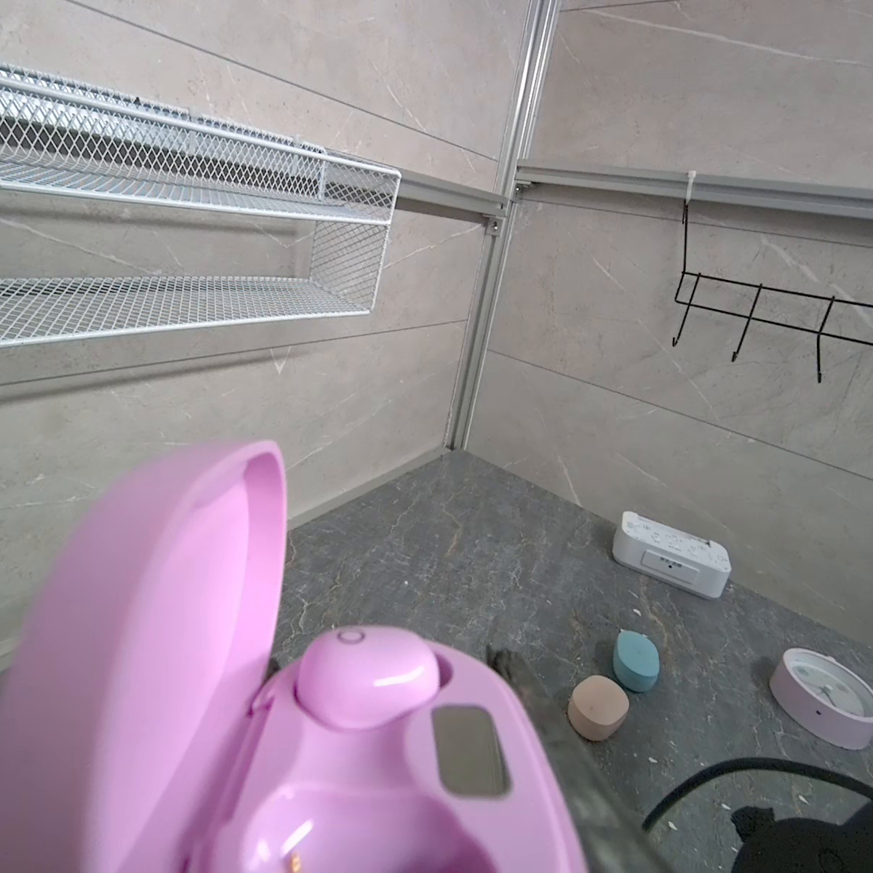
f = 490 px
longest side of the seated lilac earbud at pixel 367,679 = 2.1 centimeters.
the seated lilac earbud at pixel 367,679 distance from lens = 6.9 centimeters.
